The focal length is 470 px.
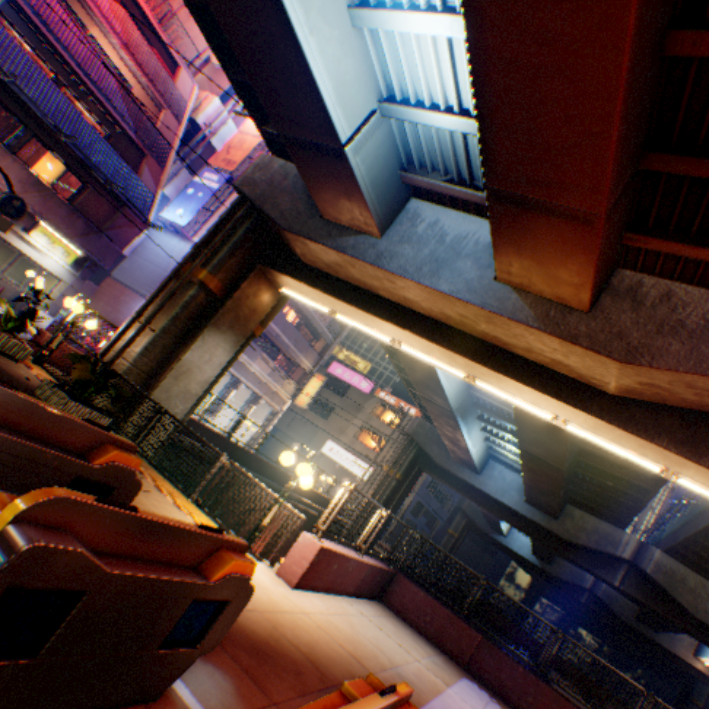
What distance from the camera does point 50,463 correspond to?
4.06 metres

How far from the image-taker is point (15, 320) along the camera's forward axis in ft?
40.2

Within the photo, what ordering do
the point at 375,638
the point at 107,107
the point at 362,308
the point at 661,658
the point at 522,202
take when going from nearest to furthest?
the point at 522,202 < the point at 375,638 < the point at 362,308 < the point at 107,107 < the point at 661,658

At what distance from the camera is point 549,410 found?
1059cm

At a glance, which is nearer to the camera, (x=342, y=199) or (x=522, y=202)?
(x=522, y=202)

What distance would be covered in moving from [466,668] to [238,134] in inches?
1272

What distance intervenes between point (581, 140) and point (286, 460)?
7116 millimetres

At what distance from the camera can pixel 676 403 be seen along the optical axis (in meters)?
8.81

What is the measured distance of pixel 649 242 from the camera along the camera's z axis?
852 cm

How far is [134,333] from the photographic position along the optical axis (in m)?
14.0

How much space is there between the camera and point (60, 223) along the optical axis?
22578 millimetres

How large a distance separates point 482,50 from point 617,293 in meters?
5.30

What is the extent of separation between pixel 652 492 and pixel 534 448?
5.59 metres

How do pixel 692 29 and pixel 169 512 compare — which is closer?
pixel 692 29

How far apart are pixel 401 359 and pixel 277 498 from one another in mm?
11447

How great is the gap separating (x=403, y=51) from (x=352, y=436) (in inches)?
1630

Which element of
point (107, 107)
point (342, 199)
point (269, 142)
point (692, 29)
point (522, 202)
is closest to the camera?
point (692, 29)

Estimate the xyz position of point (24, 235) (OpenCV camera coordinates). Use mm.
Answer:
(-14375, -5096, 22476)

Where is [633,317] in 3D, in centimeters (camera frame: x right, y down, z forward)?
(546, -72, 872)

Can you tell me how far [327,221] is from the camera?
517 inches

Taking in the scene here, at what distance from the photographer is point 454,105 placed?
9.33m

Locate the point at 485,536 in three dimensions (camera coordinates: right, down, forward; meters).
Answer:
(15.60, 21.60, 52.59)

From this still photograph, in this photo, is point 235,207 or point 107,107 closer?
point 235,207
